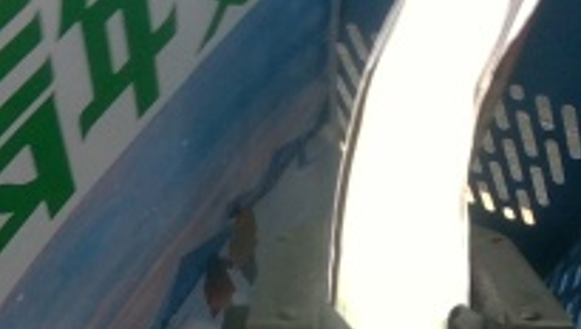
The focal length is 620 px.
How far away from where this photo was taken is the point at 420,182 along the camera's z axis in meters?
0.083

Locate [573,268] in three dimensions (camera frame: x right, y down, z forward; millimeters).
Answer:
(120, 44, 251)

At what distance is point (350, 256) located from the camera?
0.079m

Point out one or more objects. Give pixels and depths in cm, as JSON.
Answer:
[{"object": "magazine", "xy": [395, 216], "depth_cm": 8.1}]

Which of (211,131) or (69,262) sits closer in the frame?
(69,262)

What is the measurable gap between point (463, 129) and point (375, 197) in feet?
0.054

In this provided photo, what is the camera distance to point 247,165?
0.235m

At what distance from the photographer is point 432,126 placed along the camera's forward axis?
0.087 meters

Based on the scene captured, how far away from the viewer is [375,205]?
8.2cm

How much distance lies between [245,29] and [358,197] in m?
0.120

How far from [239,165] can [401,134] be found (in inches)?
5.74

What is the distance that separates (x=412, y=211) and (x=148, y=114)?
0.098m

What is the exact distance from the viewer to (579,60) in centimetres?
22.0

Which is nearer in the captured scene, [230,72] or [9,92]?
[9,92]

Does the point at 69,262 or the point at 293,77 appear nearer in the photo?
the point at 69,262

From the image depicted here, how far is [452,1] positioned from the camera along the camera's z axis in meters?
0.097

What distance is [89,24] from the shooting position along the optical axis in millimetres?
131

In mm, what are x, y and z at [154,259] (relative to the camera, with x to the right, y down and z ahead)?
(-42, 30, 195)
